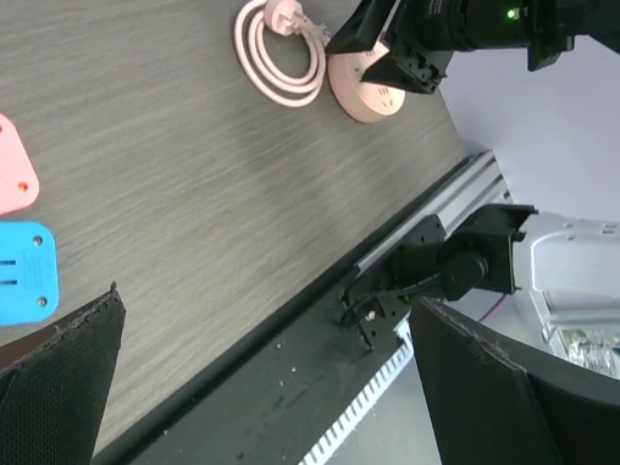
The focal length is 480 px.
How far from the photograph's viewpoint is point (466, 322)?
0.118 m

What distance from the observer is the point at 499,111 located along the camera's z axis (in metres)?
0.726

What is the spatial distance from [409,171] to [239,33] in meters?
0.271

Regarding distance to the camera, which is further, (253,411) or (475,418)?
(253,411)

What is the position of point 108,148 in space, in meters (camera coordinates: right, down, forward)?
(-0.154, -0.064, 0.358)

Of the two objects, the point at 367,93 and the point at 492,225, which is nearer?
the point at 492,225

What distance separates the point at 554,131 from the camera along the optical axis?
2.283 feet

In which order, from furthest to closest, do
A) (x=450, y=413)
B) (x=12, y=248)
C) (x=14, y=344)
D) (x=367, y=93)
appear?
(x=367, y=93)
(x=12, y=248)
(x=450, y=413)
(x=14, y=344)

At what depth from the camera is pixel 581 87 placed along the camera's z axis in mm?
649

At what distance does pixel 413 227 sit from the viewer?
0.585 metres

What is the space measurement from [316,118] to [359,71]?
2.73 inches

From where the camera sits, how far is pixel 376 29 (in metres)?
0.430

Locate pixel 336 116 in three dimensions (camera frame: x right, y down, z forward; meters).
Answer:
(0.028, -0.128, 0.538)

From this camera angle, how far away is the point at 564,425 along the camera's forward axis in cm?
7.4

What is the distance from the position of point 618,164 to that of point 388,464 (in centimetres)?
50.0

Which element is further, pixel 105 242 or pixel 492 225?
pixel 492 225

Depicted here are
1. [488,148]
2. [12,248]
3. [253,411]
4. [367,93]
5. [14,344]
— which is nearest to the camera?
[14,344]

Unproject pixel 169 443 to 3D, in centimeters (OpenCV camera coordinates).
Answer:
(-10.6, 15.8, 34.8)

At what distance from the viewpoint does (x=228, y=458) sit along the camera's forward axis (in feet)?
1.240

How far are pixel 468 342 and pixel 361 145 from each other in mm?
468

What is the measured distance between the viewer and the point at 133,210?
36.4 cm

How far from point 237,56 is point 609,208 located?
1.854 feet

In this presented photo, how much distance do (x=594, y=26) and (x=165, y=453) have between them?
0.410 metres
